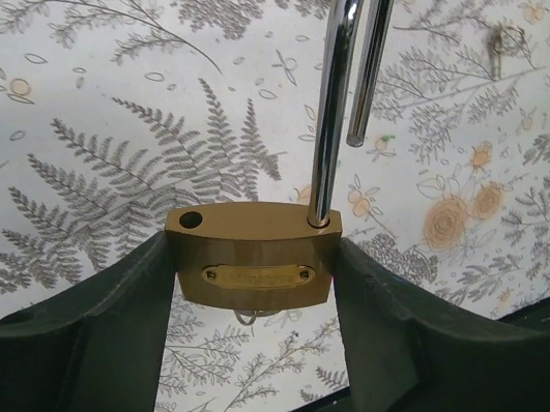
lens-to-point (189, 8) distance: 190 mm
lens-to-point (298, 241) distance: 128 mm
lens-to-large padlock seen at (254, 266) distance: 133 mm
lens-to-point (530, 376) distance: 47 mm
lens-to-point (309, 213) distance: 130 mm
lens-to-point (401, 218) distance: 282 mm
